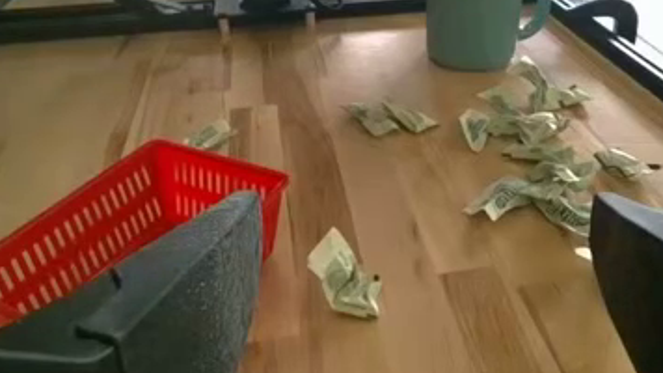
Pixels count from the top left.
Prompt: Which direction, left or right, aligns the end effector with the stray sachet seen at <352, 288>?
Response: Compared with the jaws, the stray sachet seen at <352, 288> is off to the left.

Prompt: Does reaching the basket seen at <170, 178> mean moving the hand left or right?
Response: To reach the basket seen at <170, 178>, the hand has to go left.

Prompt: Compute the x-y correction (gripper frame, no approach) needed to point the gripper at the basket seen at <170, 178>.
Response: To line the gripper up with the basket seen at <170, 178> in its own frame, it should move 6.0 in left and 5.2 in down.

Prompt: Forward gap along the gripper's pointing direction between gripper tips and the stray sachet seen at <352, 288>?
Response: Along the gripper's pointing direction, the stray sachet seen at <352, 288> lies ahead of the fingertips by 8.6 in.

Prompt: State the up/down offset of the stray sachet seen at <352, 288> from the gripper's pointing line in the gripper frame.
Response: In gripper coordinates, the vertical delta from the gripper's pointing axis to the stray sachet seen at <352, 288> is 7.0 in down.

